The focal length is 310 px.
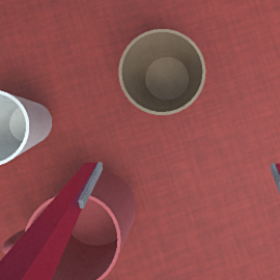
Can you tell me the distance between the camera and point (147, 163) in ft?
1.277

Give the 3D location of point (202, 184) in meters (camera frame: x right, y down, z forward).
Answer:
(0.077, 0.054, 0.383)

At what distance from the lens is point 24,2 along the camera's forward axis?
389mm

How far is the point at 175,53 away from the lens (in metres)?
0.345

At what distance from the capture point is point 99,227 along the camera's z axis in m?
0.401

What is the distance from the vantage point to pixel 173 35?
29.3 centimetres

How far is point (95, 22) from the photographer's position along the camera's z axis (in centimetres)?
37.9

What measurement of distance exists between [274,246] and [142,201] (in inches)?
6.64

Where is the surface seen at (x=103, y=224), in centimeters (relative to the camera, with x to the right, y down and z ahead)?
(-3.9, 9.6, 40.1)

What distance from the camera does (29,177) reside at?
1.349ft

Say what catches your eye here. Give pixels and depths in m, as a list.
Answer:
- cup (162, 71): 0.370 m
- mug (91, 234): 0.404 m

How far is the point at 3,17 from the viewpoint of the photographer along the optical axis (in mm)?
395
